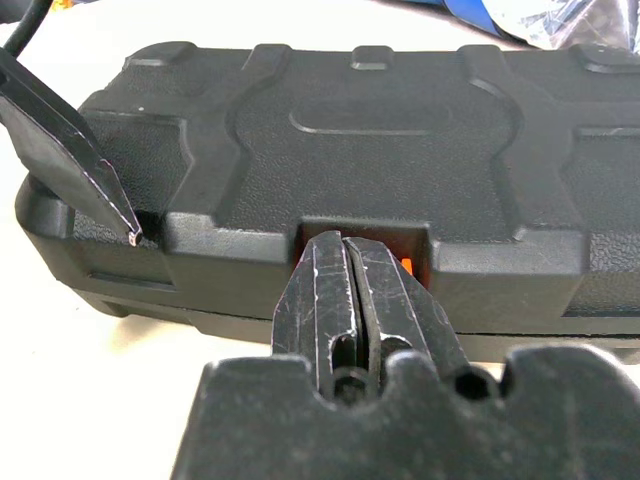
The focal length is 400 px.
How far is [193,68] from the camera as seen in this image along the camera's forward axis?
176 mm

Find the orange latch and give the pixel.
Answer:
(406,264)

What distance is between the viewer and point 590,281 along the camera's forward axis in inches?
4.06

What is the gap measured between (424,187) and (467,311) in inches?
1.46

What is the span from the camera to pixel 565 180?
0.378 ft

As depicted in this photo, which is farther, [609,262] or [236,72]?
[236,72]

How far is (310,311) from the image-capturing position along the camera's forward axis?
0.212ft

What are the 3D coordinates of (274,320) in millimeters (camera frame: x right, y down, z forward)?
(-7, 14, 67)

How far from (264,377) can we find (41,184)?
0.115 m

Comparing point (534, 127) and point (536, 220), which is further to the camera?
point (534, 127)

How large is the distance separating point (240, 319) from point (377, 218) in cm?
5.6

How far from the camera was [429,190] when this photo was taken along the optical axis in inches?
4.44

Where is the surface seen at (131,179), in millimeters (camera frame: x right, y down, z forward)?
(-57, -18, 124)

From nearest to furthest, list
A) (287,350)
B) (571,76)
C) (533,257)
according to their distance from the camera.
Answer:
(287,350), (533,257), (571,76)

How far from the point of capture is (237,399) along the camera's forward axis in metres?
0.046

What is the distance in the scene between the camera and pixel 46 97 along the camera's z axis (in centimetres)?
10.3

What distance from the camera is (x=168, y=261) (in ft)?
0.373

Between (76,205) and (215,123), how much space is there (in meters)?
0.055
